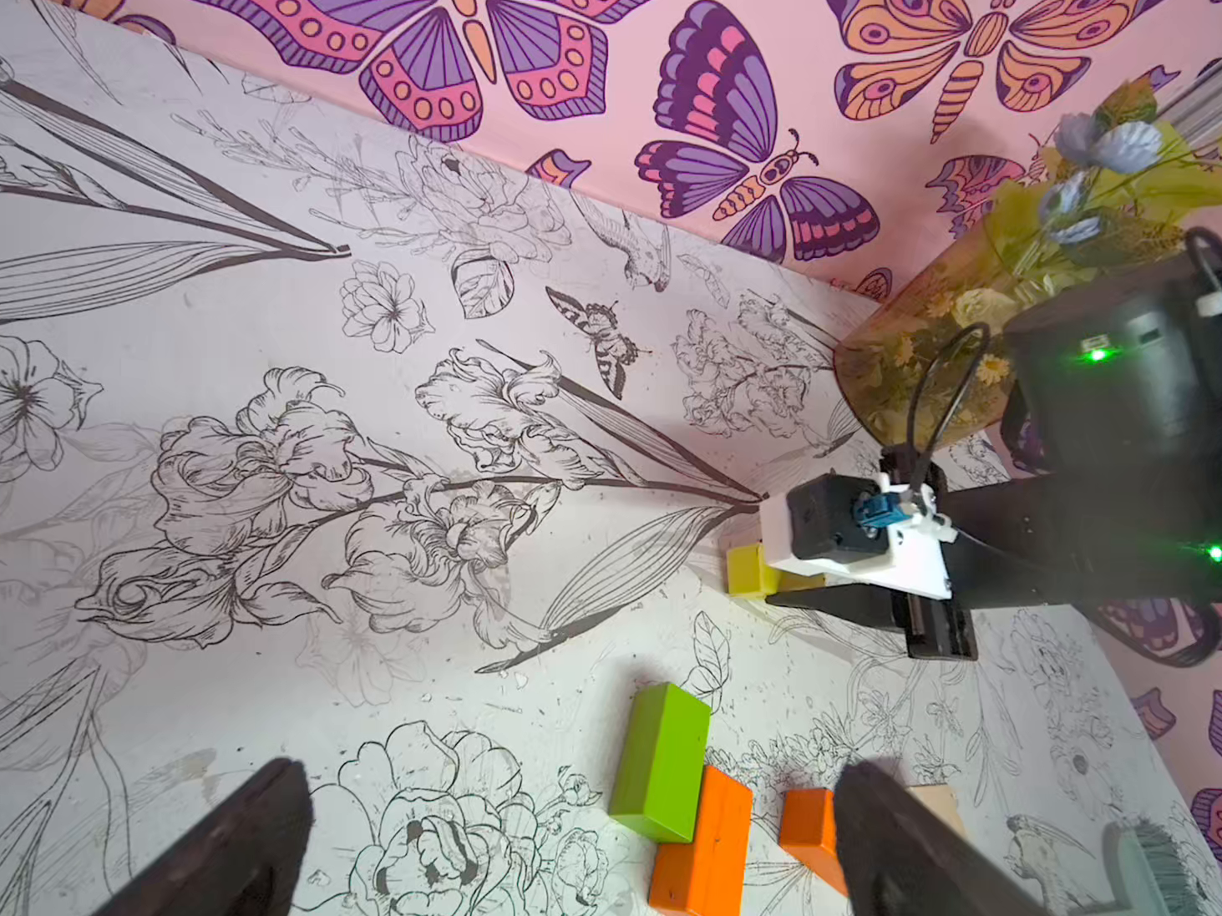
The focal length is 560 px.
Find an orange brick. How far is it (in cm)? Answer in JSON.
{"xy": [699, 869], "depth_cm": 25.2}
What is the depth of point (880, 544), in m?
0.244
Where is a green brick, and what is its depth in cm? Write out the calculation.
Location: (655, 786)
Opposite edges: (622, 754), (702, 771)
Size in pixels = √((702 − 622)² + (771 − 754)²) = 82 px
Physical size ≈ 3.9 cm
Distance from the camera = focal length × physical size / size in pixels = 560 × 3.9 / 82 = 26.6 cm
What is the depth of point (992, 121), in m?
0.579
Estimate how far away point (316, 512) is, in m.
0.269
